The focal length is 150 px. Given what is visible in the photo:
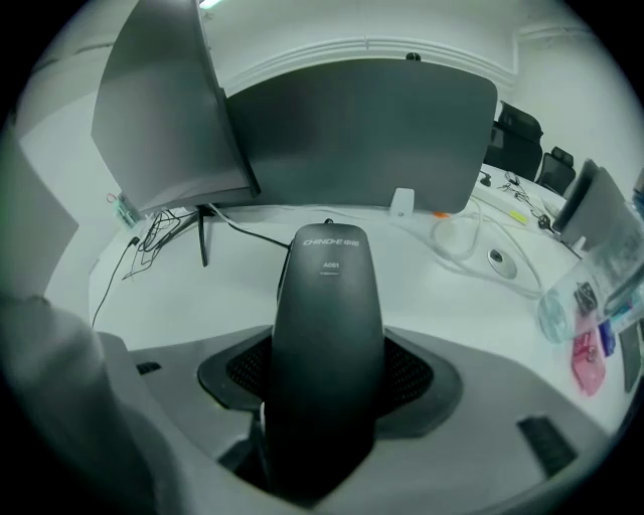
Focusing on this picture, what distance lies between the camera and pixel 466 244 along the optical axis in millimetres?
209

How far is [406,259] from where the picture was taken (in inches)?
8.04

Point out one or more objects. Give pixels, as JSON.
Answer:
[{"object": "white table", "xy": [242, 291]}, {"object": "black telephone handset", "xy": [324, 331]}]
